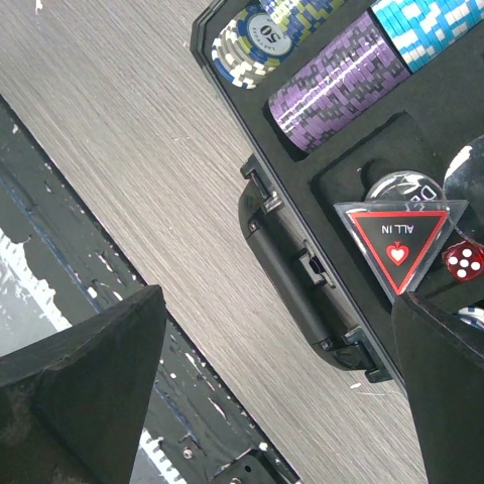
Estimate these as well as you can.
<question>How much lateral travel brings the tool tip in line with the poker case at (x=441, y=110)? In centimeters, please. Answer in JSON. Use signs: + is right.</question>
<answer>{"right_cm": 8.0}</answer>
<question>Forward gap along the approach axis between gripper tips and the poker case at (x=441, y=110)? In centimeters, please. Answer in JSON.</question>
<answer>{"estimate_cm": 10.7}</answer>
